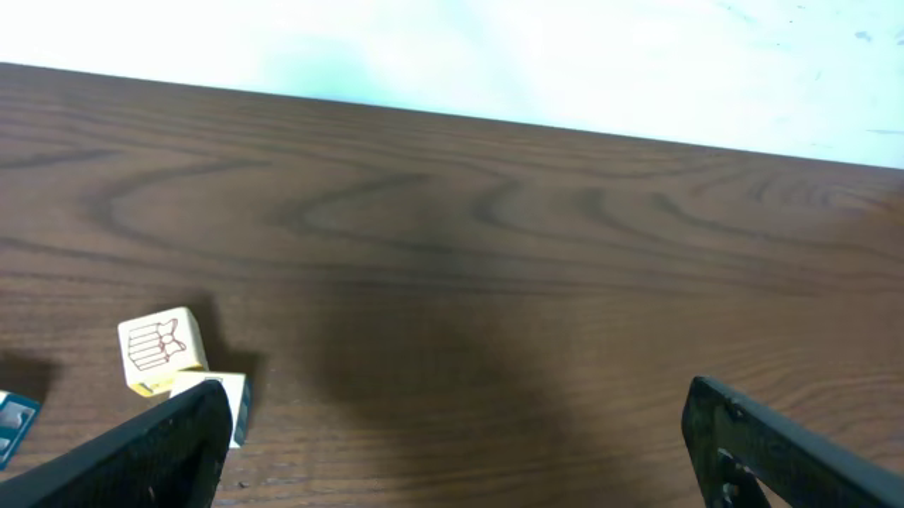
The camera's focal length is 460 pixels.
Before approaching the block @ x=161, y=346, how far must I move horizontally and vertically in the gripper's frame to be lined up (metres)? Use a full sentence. To line the gripper up with the block @ x=161, y=346 in its own frame, it should move 0.135 metres left and 0.058 metres down.
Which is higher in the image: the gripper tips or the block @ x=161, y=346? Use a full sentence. The block @ x=161, y=346 is higher in the image.
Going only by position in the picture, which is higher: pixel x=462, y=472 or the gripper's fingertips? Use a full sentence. The gripper's fingertips are higher in the picture.
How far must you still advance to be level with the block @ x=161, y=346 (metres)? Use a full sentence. Measured along the approach axis, the fingertips are short of the block @ x=161, y=346 by 0.103 metres.
